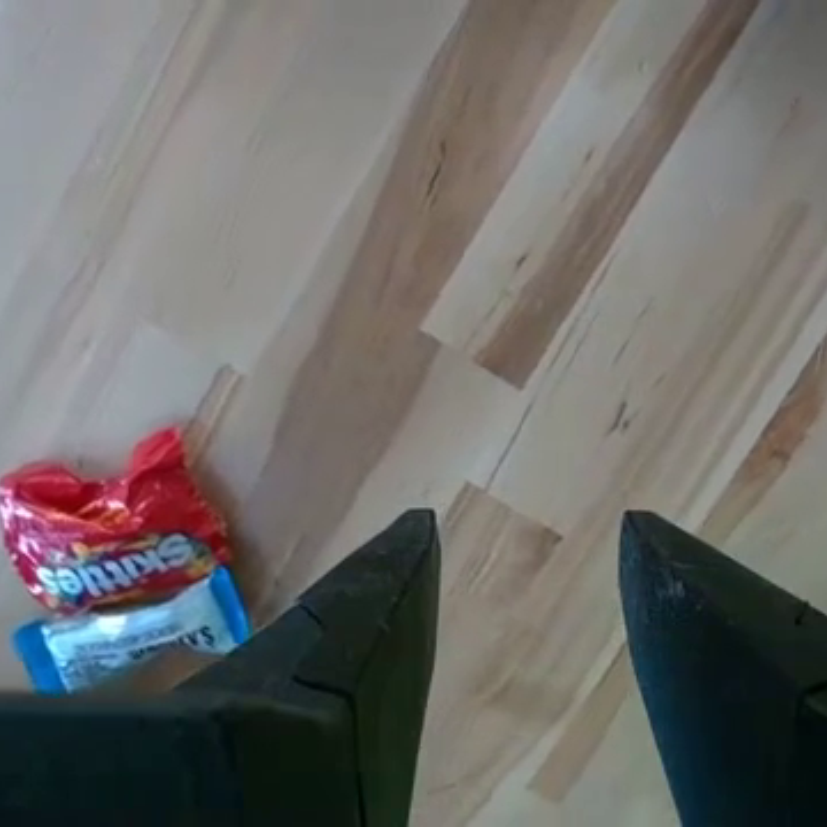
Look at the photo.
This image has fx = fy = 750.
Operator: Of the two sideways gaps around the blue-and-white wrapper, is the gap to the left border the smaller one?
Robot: yes
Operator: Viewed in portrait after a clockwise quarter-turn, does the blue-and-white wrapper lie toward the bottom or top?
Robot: top
